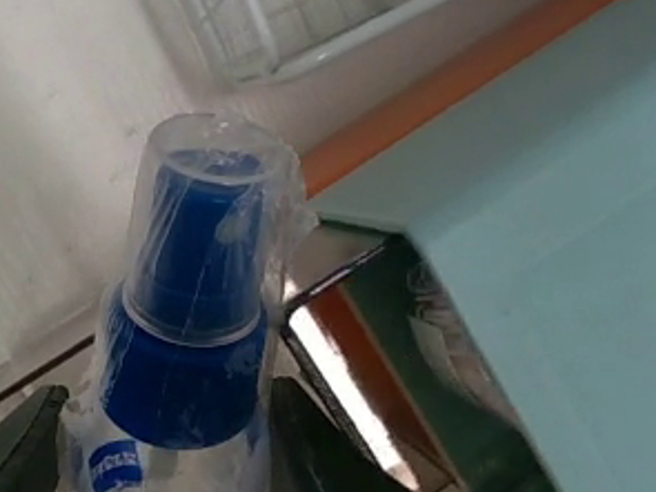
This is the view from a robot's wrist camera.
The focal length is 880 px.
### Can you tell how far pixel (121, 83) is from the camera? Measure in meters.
0.256

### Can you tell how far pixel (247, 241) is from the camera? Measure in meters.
0.118

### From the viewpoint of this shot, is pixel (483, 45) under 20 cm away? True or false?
False.

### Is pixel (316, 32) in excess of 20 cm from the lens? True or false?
True.

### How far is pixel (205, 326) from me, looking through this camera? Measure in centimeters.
11.7

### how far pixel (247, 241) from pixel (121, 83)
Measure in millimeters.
154

